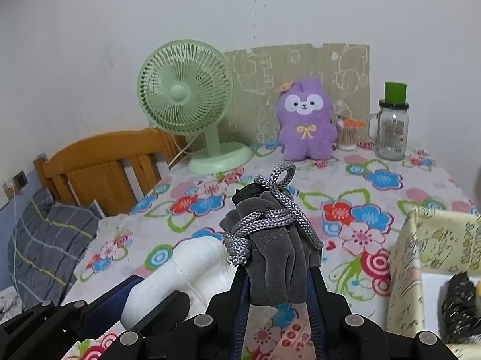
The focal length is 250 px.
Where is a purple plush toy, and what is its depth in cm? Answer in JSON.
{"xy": [306, 127], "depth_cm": 54.3}
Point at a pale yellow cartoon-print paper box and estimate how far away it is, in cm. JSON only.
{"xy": [478, 242], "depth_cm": 20.6}
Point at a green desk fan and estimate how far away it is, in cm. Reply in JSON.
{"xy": [188, 99], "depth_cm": 43.1}
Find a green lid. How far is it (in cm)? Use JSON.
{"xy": [396, 93], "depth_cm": 45.8}
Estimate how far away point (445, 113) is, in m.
0.570
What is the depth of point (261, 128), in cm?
68.7
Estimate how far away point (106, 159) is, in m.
0.753
